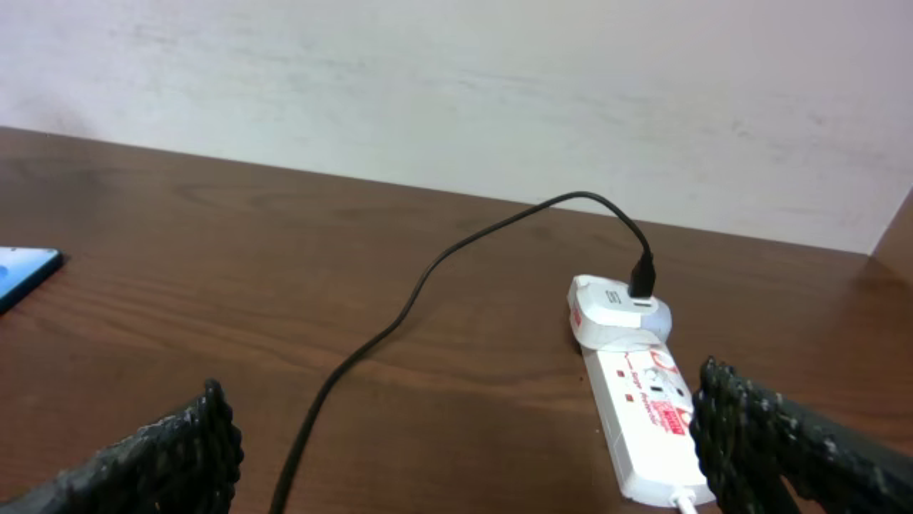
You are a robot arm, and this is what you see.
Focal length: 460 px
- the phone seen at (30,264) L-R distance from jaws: 34.0 cm to the left.
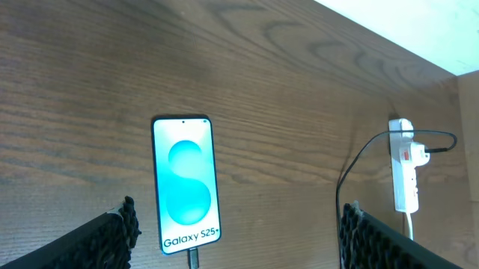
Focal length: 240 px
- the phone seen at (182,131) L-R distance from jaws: 7.2 cm to the left.
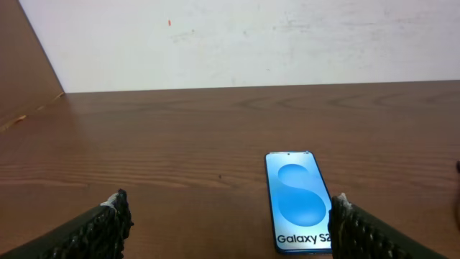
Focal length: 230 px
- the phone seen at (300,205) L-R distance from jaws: 8.4 cm to the right.
